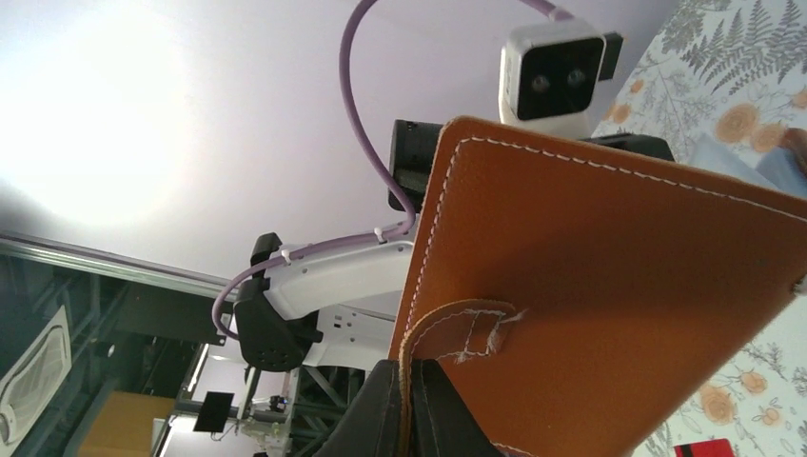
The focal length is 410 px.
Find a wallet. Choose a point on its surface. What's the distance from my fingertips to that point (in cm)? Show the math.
Where the fingertips would meet: pixel (413, 377), depth ≈ 9.5 cm
Wallet: pixel (598, 278), depth ≈ 10.9 cm
Forward = object depth − fingertip depth = 10.9 − 9.5 = 1.4 cm
Right of the fingertips ≈ 5.0 cm
Down from the fingertips ≈ -2.2 cm
Straight-line distance = √(forward² + right² + down²) = √(1.4² + 5.0² + (-2.2)²) = 5.6 cm
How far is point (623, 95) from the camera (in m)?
0.584
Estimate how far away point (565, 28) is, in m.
0.202
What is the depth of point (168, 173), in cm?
67.7
